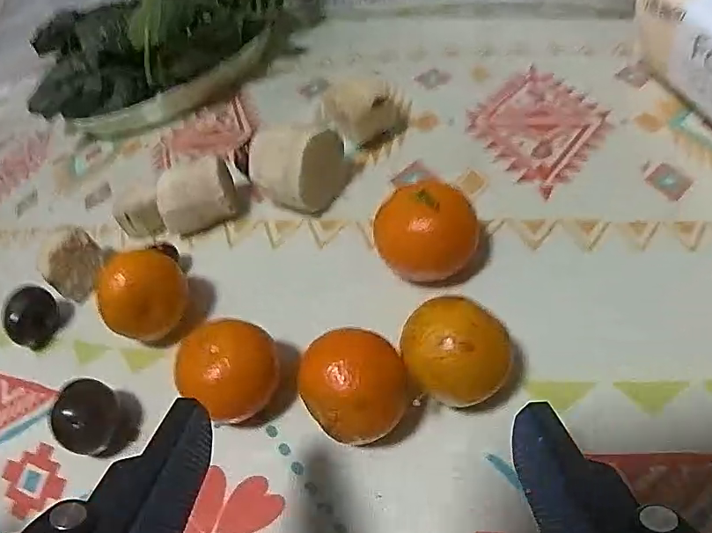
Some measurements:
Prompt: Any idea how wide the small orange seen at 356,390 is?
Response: approximately 0.029 metres

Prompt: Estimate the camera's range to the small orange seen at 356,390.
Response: approximately 0.138 metres

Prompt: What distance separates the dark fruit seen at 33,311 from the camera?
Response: approximately 0.204 metres

